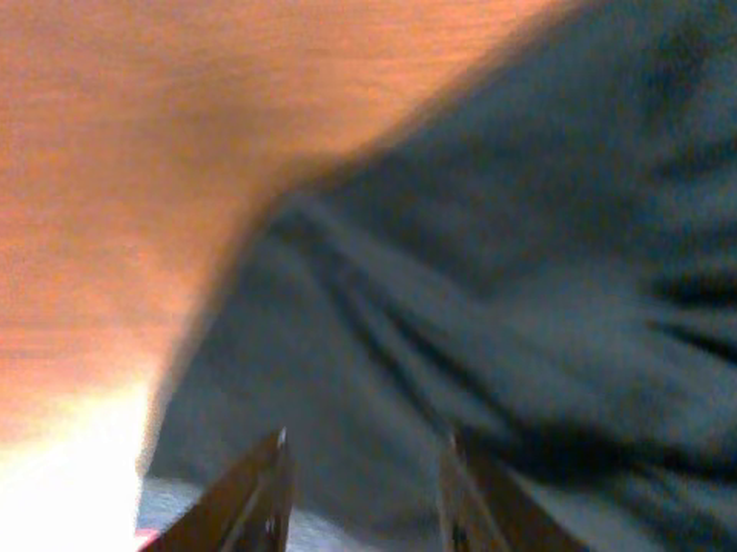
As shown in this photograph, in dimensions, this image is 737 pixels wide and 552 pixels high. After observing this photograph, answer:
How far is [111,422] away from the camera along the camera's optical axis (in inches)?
12.85

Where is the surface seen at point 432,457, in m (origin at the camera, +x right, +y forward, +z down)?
(0.034, 0.264, 0.097)

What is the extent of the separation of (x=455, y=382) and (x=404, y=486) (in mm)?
65

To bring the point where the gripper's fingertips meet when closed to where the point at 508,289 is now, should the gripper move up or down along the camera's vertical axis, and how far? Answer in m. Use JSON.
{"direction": "up", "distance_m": 0.028}

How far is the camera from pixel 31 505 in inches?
13.83

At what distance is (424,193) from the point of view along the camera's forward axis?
10.20 inches

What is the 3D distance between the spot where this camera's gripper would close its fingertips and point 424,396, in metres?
0.17

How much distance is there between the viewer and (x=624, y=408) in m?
0.24

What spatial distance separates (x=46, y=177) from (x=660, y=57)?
36.8 centimetres

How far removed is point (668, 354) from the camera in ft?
0.75

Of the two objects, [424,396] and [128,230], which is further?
[128,230]

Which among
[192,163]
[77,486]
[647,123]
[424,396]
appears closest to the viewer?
[647,123]

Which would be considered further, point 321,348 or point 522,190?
point 321,348

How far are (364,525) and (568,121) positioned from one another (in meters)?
0.24

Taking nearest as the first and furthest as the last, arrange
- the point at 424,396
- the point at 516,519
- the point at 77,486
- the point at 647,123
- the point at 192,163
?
1. the point at 516,519
2. the point at 647,123
3. the point at 424,396
4. the point at 192,163
5. the point at 77,486

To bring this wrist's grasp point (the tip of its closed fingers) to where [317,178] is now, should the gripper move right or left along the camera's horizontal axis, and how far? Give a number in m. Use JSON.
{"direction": "left", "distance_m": 0.028}

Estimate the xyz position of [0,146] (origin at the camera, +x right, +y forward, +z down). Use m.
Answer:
(-0.258, 0.344, -0.091)

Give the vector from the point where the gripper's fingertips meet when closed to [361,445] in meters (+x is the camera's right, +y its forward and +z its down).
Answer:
(-0.003, 0.181, 0.059)

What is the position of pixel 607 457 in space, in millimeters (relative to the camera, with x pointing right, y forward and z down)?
(115, 239, 88)

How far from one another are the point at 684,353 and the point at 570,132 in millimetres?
115

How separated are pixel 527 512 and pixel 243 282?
24.9 centimetres

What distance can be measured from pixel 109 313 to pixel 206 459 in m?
0.11

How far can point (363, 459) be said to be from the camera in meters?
0.28

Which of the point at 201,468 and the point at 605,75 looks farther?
the point at 201,468

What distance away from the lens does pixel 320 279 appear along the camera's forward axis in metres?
0.28

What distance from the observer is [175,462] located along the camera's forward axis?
1.027 feet

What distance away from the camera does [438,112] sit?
0.26 metres
